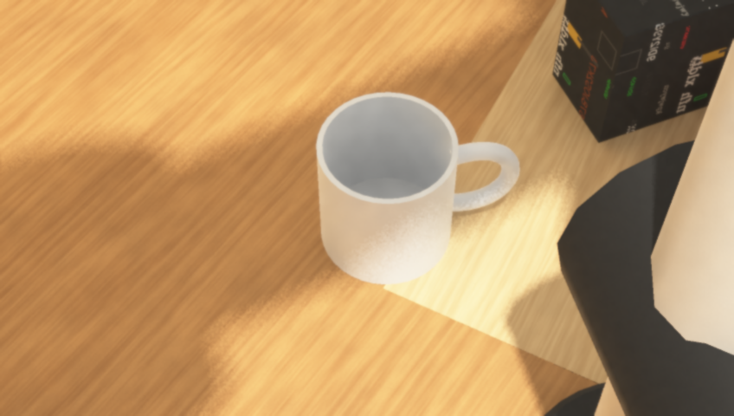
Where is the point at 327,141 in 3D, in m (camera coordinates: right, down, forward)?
(-0.021, -0.036, 0.639)

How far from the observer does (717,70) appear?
2.328 ft

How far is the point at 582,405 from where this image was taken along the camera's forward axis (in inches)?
22.92

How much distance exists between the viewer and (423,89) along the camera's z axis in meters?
0.748

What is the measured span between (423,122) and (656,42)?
0.138 metres

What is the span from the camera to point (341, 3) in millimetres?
792

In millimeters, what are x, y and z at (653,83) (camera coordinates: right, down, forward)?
(166, -72, 693)

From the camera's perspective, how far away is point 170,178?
707mm

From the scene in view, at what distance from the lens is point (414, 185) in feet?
2.291

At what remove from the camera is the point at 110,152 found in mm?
719

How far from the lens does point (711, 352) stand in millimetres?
380

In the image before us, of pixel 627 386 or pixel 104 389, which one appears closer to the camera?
pixel 627 386

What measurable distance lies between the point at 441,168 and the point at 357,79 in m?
0.117

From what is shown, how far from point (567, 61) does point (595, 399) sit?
23.2 centimetres

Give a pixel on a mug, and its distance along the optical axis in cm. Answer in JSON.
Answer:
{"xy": [395, 165], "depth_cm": 69.1}

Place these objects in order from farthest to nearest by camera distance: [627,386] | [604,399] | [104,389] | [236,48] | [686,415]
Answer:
[236,48] → [104,389] → [604,399] → [627,386] → [686,415]
